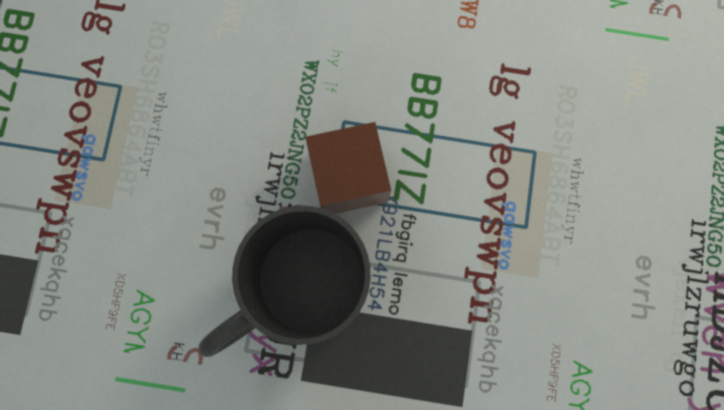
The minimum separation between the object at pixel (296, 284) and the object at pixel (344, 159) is 0.7 cm.
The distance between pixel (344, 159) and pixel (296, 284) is 8.9 cm.
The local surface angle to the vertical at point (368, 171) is 90°.
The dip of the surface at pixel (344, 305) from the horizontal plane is 0°.
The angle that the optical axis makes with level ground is 81°.
